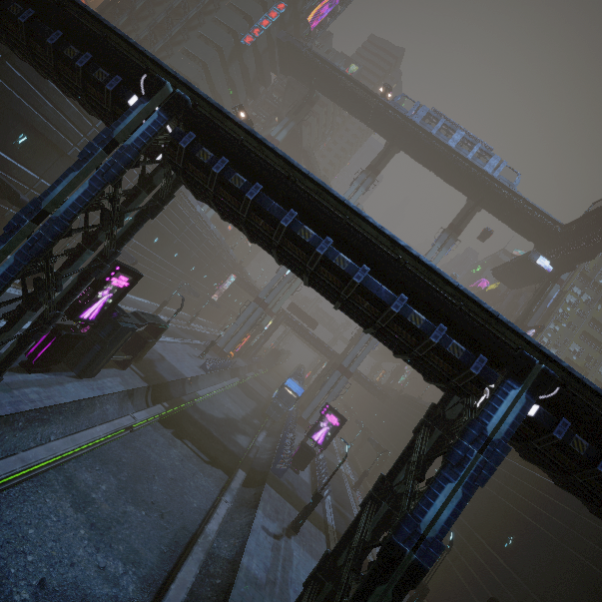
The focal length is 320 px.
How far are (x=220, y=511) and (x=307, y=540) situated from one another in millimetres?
6242

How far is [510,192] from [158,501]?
165 feet

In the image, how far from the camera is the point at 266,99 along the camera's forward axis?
65.5 meters

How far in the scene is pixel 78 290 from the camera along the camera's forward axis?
11888 mm

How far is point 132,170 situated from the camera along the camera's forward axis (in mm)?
27671

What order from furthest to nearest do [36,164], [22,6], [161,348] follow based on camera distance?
[161,348]
[36,164]
[22,6]

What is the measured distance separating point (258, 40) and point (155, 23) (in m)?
13.6

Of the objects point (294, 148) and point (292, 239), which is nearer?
point (292, 239)

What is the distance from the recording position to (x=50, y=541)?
9889 mm

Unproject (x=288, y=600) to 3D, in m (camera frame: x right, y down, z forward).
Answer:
(-0.52, 12.23, 13.10)

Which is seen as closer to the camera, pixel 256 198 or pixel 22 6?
pixel 256 198

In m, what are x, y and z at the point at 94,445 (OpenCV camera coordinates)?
(-9.19, 6.43, 14.41)

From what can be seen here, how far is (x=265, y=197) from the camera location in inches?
377

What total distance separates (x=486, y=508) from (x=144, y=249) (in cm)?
4025

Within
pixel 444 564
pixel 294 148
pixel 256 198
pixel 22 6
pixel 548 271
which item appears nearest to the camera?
pixel 256 198

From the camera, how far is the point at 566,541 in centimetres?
1760

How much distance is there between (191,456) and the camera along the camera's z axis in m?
19.7

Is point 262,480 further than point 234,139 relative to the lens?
Yes

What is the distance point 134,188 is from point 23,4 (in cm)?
672

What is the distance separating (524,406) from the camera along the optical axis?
27.8 feet

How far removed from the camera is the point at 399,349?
9919mm

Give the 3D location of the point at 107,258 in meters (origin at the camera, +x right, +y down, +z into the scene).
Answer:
(-7.19, -1.61, 12.00)

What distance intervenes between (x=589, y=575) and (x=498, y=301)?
226 feet
